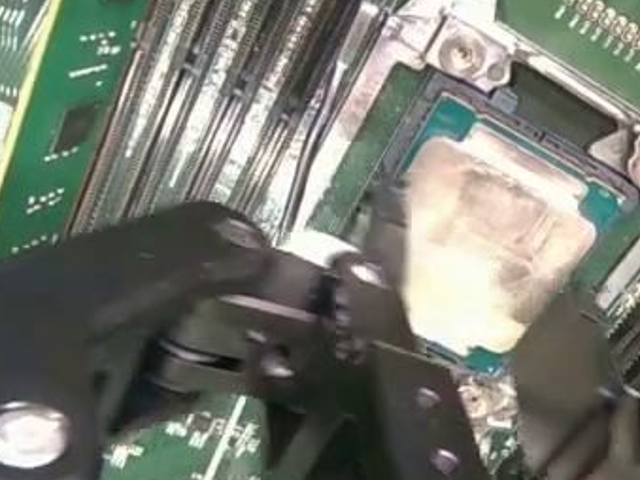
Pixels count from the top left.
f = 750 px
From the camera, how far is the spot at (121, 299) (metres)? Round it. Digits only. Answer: 0.09
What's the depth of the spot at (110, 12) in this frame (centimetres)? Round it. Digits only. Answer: 13
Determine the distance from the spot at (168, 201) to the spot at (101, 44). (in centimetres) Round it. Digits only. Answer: 4
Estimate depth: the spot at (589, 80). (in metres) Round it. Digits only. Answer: 0.15
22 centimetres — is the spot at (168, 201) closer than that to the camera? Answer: yes
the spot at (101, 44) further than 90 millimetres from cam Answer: yes
